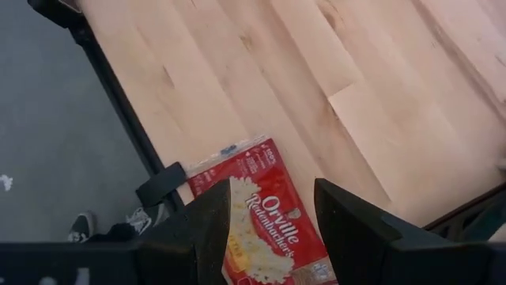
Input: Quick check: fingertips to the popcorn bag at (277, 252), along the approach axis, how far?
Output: around 0.11 meters
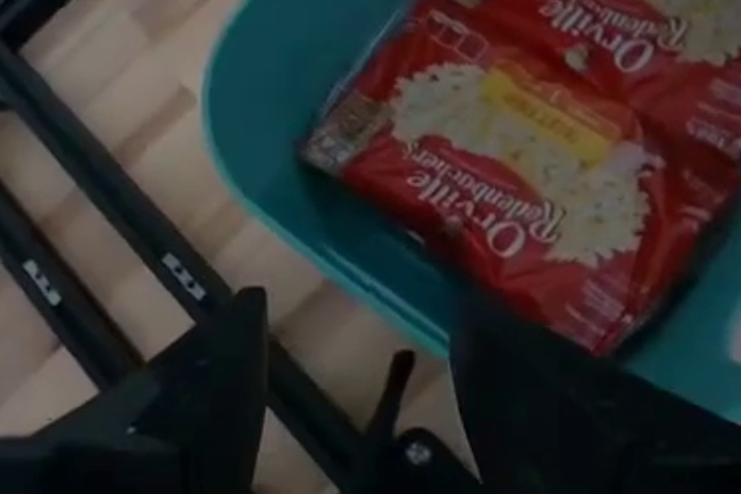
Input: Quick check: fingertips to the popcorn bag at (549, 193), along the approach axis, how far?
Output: around 0.15 meters
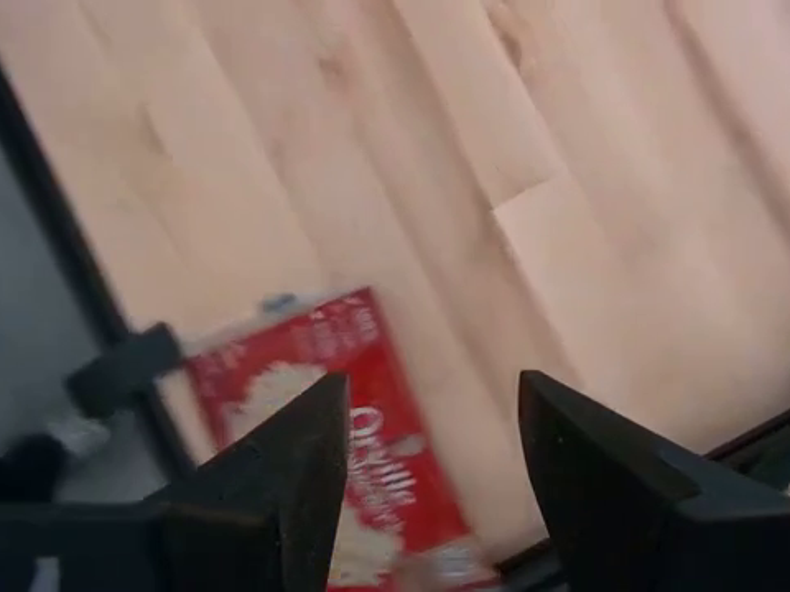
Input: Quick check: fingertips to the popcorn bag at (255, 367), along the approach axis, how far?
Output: around 0.14 meters
